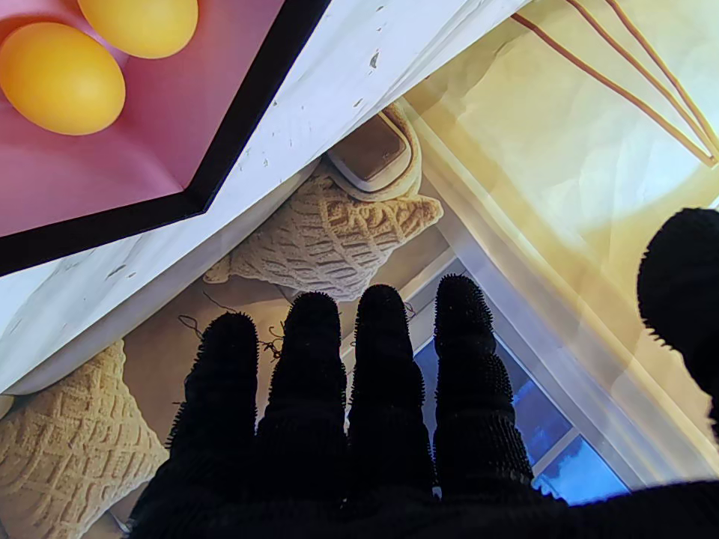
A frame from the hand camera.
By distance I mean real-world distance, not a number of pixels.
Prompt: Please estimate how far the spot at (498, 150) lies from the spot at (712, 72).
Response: 0.388 meters

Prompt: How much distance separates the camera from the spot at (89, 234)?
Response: 0.170 meters

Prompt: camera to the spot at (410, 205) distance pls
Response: 0.562 meters

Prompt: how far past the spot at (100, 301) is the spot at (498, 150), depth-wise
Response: 0.178 meters

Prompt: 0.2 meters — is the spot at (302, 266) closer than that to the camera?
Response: No

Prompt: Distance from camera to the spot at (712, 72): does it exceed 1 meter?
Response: No

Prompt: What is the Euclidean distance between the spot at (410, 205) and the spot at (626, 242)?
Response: 0.313 meters

